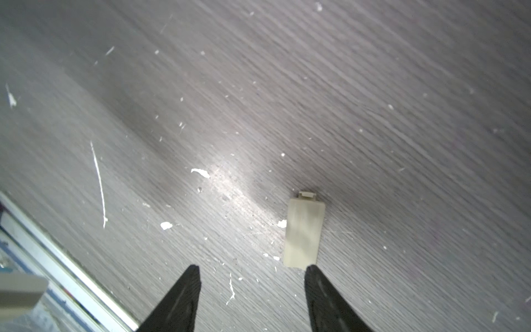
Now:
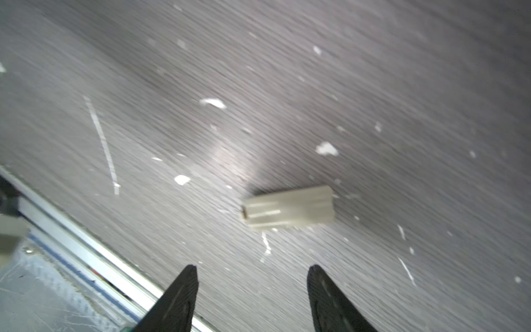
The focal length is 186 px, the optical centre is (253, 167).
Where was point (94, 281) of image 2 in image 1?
[65, 302]
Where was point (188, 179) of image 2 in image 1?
[171, 226]
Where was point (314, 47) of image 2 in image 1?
[281, 151]
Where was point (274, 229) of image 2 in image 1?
[239, 278]
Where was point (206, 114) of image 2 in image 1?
[193, 179]
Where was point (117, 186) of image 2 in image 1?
[105, 220]
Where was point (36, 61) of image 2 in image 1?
[50, 104]
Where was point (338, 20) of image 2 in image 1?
[299, 138]
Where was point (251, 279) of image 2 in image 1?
[215, 318]
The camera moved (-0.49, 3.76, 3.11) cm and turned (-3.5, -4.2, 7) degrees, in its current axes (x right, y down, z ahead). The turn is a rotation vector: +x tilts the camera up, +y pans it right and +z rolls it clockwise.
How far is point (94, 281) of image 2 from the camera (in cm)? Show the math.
Match in image 1: (65, 302)
Lens distortion: small, but non-square pixels can throw off triangulation
Estimated depth ≈ 21.4 cm
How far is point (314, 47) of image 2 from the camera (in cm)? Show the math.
Match in image 1: (281, 151)
Lens distortion: small, but non-square pixels can throw off triangulation
Estimated depth ≈ 9.7 cm
